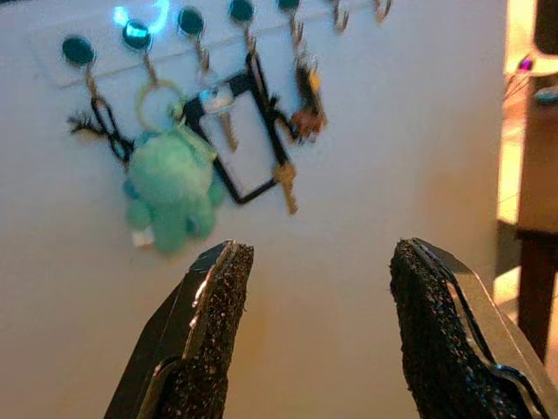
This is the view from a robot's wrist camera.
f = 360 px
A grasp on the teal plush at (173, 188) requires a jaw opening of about 7.6 cm.
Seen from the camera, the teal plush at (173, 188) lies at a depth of 29.8 cm.
